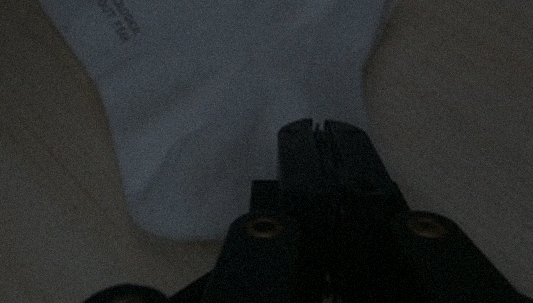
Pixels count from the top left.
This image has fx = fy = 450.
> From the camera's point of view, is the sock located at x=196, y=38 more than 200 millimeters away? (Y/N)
N.
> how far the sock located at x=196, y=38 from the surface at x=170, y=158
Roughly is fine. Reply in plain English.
41 millimeters
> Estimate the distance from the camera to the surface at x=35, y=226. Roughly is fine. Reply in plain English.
119 millimeters from the camera.
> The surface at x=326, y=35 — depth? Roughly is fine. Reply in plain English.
Looks like 115 millimeters.
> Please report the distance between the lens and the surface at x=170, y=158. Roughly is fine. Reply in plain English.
Approximately 99 millimeters.
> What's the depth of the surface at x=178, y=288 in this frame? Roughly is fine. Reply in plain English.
Looks like 105 millimeters.
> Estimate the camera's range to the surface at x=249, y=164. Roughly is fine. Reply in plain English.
About 98 millimeters.
